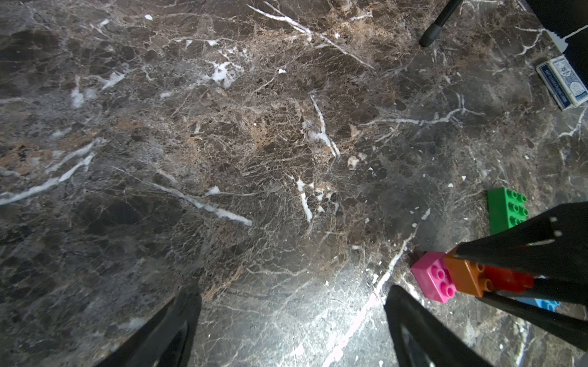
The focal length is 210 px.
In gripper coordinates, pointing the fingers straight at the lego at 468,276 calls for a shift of 0.154 m right and 0.062 m down.
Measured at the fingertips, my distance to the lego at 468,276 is 0.176 m.
